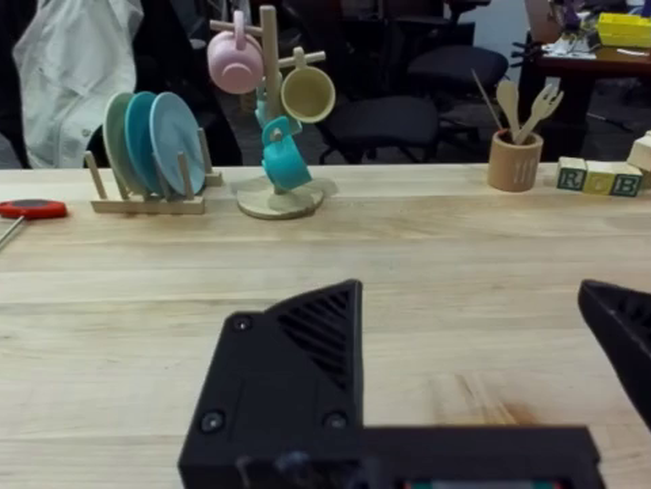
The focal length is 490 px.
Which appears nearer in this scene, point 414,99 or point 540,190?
point 540,190

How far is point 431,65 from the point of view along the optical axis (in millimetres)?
2255

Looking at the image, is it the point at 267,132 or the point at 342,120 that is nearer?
the point at 267,132

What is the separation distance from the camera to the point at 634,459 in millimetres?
303

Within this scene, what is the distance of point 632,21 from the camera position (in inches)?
59.95

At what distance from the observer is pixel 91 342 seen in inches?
16.55

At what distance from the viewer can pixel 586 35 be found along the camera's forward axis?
1606 millimetres

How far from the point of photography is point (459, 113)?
279.7 centimetres

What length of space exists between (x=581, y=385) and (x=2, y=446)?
40.5 cm

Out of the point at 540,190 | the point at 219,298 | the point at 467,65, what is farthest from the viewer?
the point at 467,65

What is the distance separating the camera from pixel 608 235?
506mm

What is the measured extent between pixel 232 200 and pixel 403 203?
20.6 centimetres

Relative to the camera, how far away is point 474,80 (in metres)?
2.12

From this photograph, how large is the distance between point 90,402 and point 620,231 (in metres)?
0.52

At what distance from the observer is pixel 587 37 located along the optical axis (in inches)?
62.96

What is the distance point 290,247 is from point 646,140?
0.44 meters

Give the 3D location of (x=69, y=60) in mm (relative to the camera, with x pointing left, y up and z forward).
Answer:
(603, 435, 1224)

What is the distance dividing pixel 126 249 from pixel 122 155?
98 mm

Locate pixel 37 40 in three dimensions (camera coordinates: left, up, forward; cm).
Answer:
(67.3, 47.9, 121.9)

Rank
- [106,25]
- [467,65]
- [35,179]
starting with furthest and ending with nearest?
[467,65] → [106,25] → [35,179]

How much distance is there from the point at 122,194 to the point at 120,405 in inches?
11.24

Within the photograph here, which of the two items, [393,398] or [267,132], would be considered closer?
[393,398]

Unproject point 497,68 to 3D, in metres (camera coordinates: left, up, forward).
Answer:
(-0.791, 0.809, 2.228)
